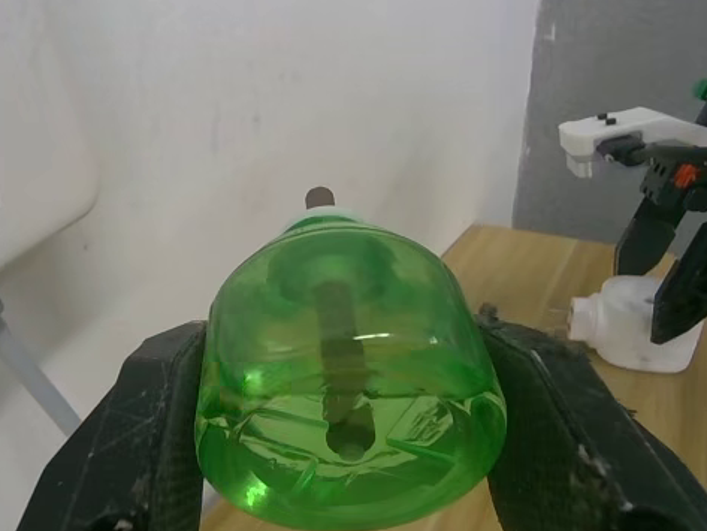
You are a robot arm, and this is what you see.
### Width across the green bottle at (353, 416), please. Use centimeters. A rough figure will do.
Probably around 4 cm.

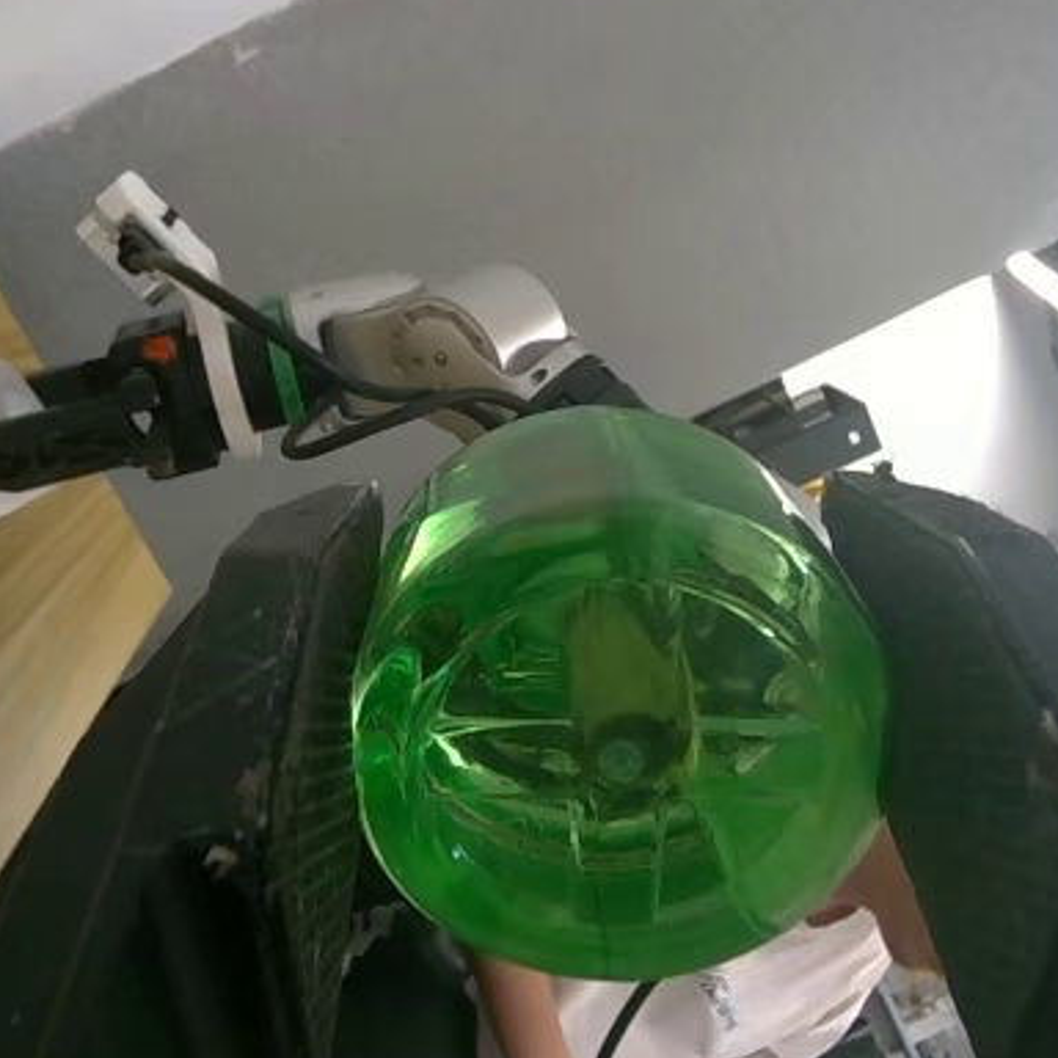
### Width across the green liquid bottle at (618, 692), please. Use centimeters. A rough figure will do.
Probably around 4 cm.

